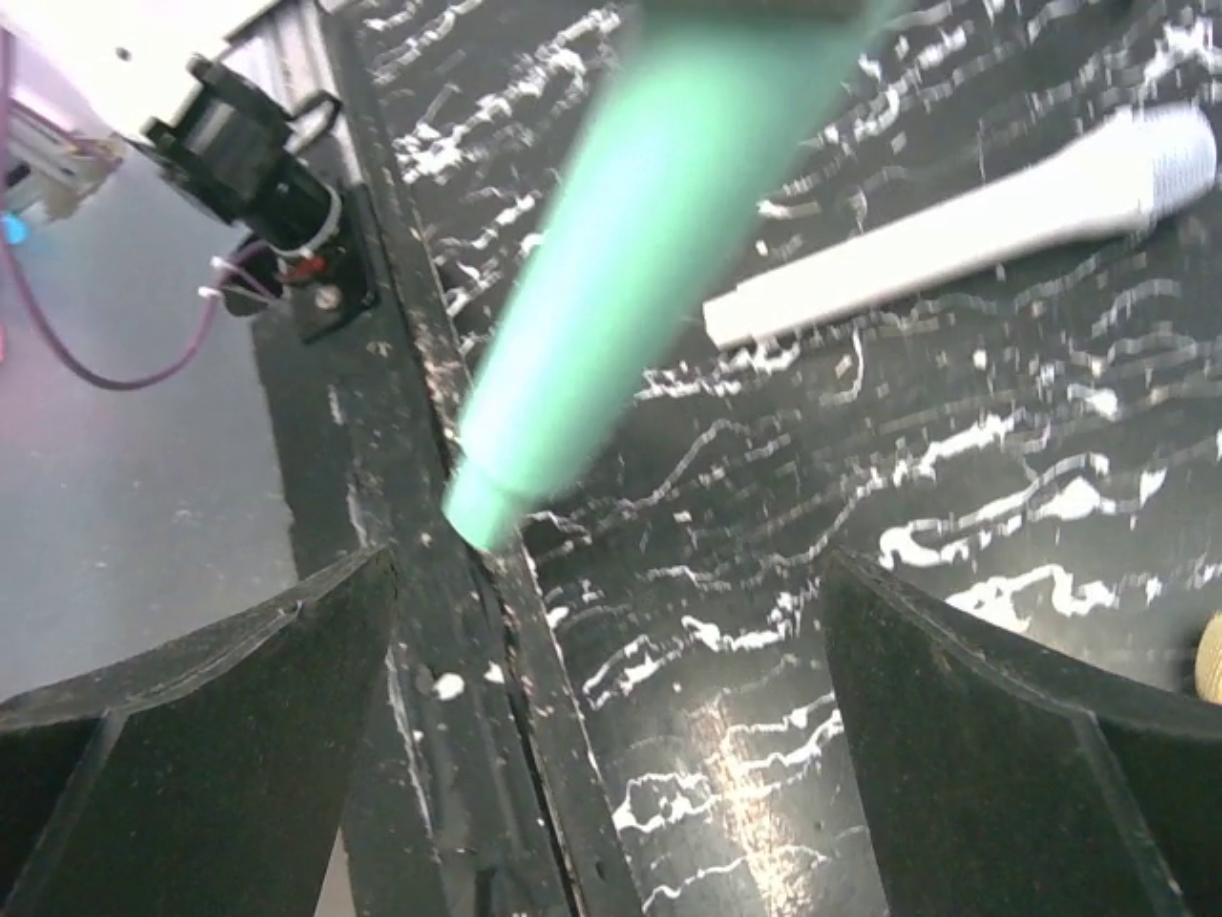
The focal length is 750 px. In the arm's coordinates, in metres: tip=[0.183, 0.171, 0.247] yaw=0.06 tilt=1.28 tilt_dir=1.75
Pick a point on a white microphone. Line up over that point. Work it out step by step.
White microphone: at (1142, 163)
Going straight down, the gripper lands at: (791, 686)
Gap right in the image ≈ 0.178 m
Gap up in the image ≈ 0.206 m
Image right, in the arm's axes = (cos(yaw), sin(yaw)) = (cos(0.06), sin(0.06)) = (0.998, 0.060)
Image up, in the arm's axes = (-sin(yaw), cos(yaw)) = (-0.060, 0.998)
Move = gap right × image right + gap up × image up = 0.178 × (0.998, 0.060) + 0.206 × (-0.060, 0.998) = (0.165, 0.216) m
Target = tip + move = (0.183, 0.171) + (0.165, 0.216) = (0.348, 0.387) m
Length of the move = √(0.165² + 0.216²) = 0.272 m
Lined up to begin with (within 0.02 m)? 0.272 ≥ 0.02, so no
